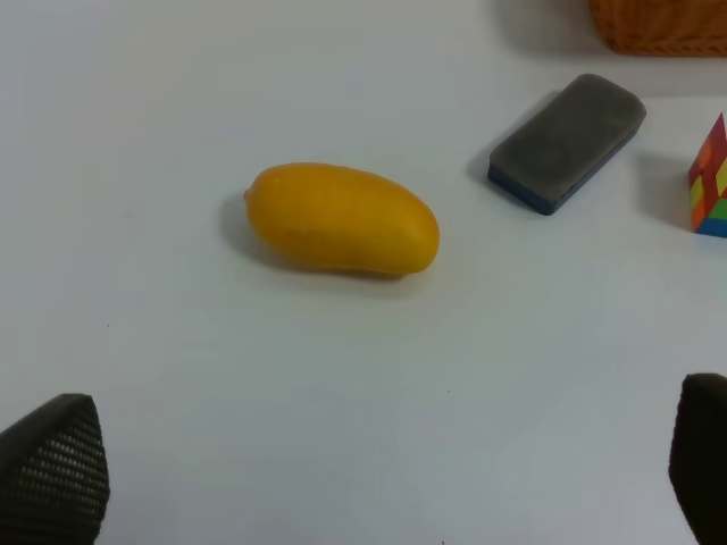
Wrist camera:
Operator: point (633, 109) further from lens than the mango at (342, 219)
Robot: yep
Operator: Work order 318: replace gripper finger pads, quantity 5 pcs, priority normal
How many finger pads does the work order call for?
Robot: 5 pcs
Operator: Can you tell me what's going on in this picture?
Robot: A yellow-orange mango-like fruit lies on a white surface near a dark grey block, a colourful puzzle toy and part of a brown basket, with dark gripper fingers at the lower edges.
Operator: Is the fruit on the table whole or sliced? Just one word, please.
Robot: Whole
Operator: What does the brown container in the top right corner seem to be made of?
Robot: It looks like a woven material such as wicker.
